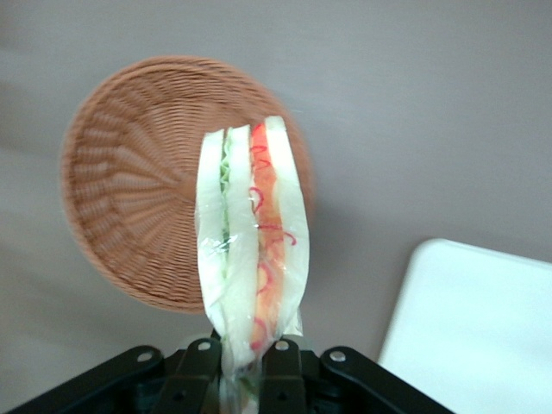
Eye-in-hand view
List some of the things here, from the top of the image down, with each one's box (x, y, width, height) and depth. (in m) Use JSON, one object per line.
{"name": "brown wicker basket", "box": [62, 56, 251, 257], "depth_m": 0.419}
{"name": "white rectangular board", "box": [380, 239, 172, 175], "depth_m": 0.440}

